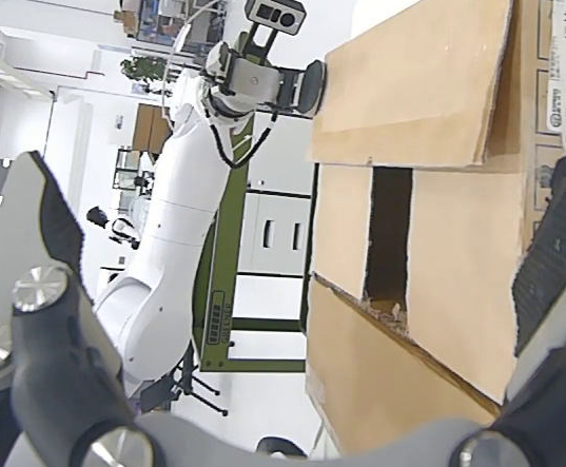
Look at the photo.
1. Judge whether the box near <429, 97> lies more than 0.2 metres away from the camera. Yes or no?
yes
2. Say which is more distant from the camera: the spot at pixel <386, 2> or the spot at pixel <461, 79>.
the spot at pixel <386, 2>
3. Please estimate how far the spot at pixel <97, 157> lies from the box near <429, 97>.
6.733 metres
4. Compared with the spot at pixel <507, 144>, is the spot at pixel <168, 200> farther from the camera? Yes or no?
yes
5. depth from camera for the spot at pixel <97, 157>
6.500 metres
